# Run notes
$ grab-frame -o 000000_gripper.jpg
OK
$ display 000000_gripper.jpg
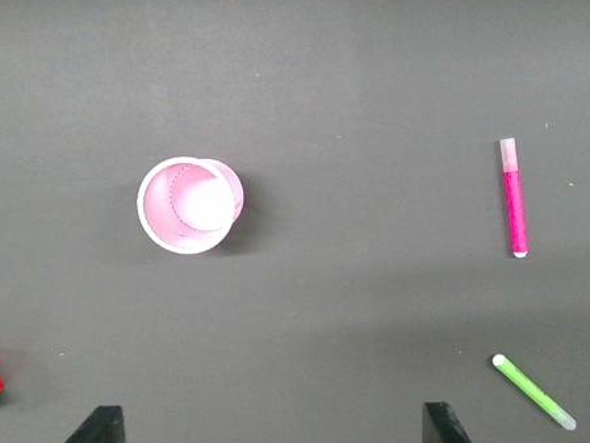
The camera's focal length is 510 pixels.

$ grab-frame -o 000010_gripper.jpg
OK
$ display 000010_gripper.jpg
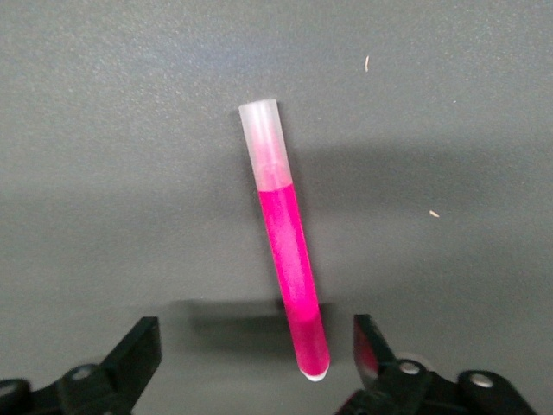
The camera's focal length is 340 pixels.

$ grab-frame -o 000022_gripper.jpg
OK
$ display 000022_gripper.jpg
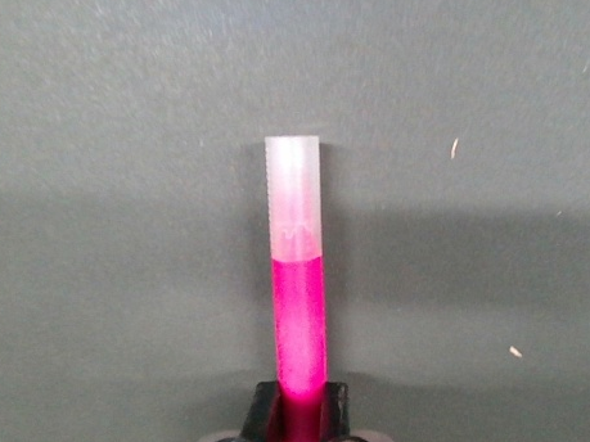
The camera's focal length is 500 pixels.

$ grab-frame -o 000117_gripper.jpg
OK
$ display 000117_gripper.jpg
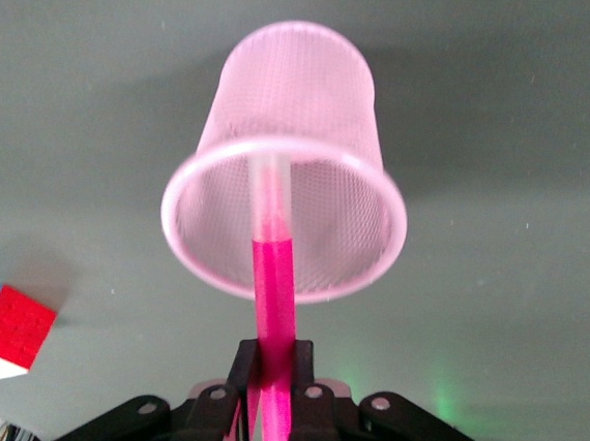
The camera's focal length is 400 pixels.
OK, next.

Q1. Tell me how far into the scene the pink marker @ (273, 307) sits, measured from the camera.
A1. Around 5.7 inches

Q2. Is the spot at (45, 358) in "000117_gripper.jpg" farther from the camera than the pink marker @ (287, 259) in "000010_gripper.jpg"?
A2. Yes

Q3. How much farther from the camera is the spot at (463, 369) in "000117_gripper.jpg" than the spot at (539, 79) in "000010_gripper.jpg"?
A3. 12.4 inches

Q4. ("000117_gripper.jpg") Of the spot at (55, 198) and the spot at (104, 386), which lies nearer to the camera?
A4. The spot at (55, 198)

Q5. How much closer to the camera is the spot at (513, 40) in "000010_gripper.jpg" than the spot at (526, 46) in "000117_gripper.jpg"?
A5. 2.1 inches

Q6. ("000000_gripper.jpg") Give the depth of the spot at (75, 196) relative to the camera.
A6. Around 22.6 inches

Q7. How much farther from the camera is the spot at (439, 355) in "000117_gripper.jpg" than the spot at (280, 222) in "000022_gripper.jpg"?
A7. 11.5 inches

